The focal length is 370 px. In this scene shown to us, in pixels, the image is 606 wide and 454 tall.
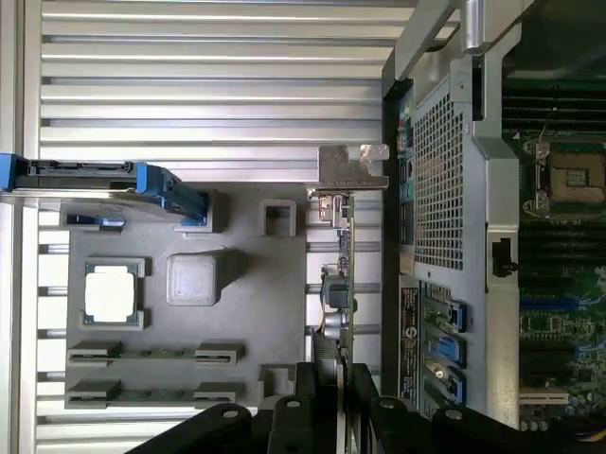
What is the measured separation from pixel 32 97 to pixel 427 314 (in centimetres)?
42.2

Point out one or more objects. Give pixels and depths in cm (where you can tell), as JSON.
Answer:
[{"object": "silver metal bracket", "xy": [352, 168]}, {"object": "small grey holders", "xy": [274, 218], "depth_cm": 33.0}, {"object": "grey moulded parts tray", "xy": [255, 302], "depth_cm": 34.8}, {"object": "square silver processor", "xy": [112, 292], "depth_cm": 32.7}]

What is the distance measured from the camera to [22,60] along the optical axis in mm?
355

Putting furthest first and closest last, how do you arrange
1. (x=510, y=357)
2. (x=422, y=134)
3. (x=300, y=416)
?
(x=422, y=134) → (x=510, y=357) → (x=300, y=416)

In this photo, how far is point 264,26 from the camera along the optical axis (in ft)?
1.183

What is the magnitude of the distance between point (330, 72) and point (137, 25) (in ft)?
0.632

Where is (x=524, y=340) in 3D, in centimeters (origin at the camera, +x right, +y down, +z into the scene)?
(20.3, 10.0, 33.7)

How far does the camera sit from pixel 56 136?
1.154ft

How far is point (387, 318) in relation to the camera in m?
0.338

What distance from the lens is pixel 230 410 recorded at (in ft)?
0.330

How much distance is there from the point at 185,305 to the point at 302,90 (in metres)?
0.243

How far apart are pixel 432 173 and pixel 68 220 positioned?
0.291m

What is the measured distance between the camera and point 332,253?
0.358 metres

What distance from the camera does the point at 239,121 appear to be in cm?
35.8

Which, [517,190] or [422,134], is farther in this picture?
[422,134]

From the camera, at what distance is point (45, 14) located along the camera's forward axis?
1.167ft

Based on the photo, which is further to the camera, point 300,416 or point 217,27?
point 217,27

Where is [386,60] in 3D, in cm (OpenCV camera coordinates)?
(8.3, -16.8, 36.2)
